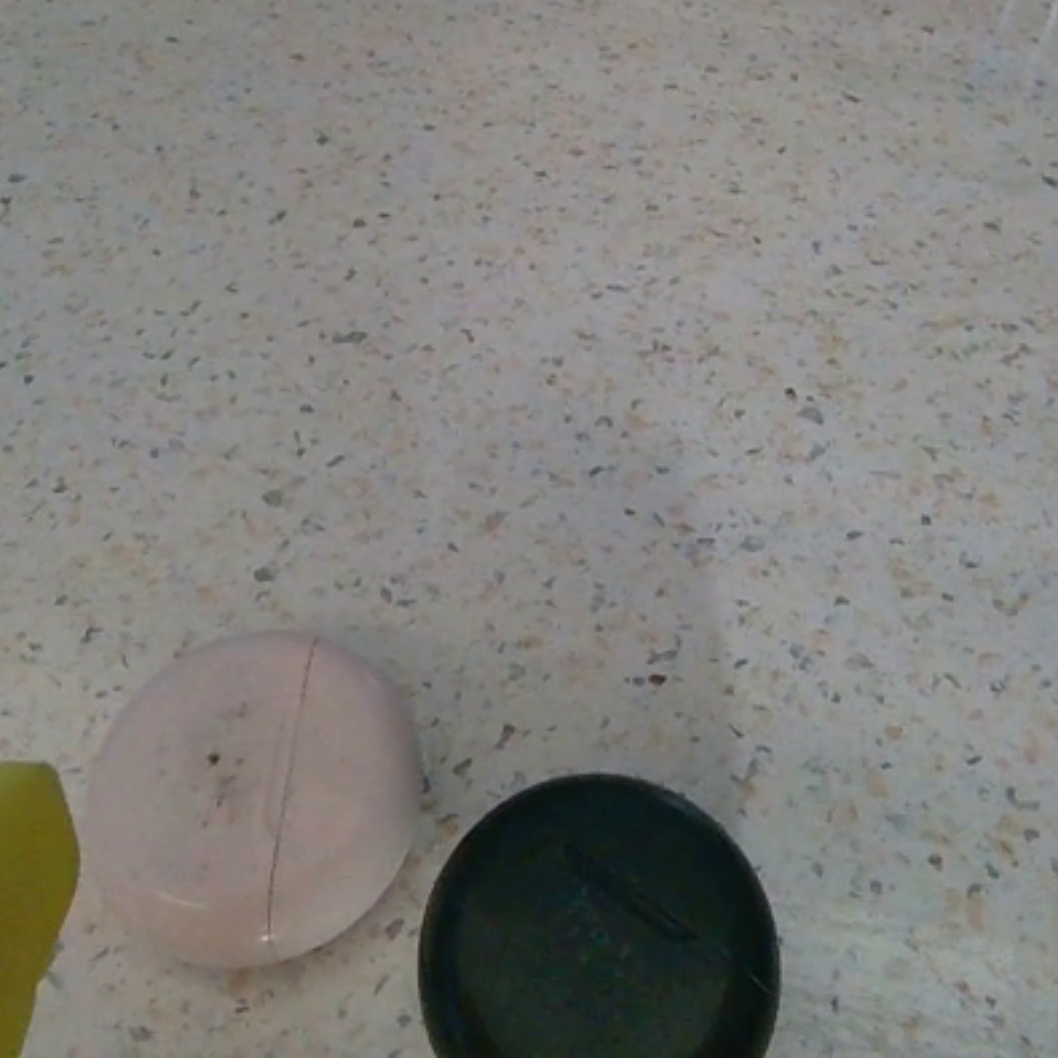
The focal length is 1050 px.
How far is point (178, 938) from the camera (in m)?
0.144
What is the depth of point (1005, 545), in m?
0.201
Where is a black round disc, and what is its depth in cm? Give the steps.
Pixel: (598, 920)
Endpoints: (424, 916), (772, 916)
Size in pixels = 772 - 424 = 348 px
Real size: about 4.8 cm
Depth = focal length * real size / size in pixels = 1050 * 4.8 / 348 = 14.5 cm
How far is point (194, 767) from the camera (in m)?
0.151
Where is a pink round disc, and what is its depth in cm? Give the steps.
Pixel: (255, 799)
Endpoints: (87, 800), (419, 800)
Size in pixels = 419 - 87 = 332 px
Real size: about 4.8 cm
Depth = focal length * real size / size in pixels = 1050 * 4.8 / 332 = 15.2 cm
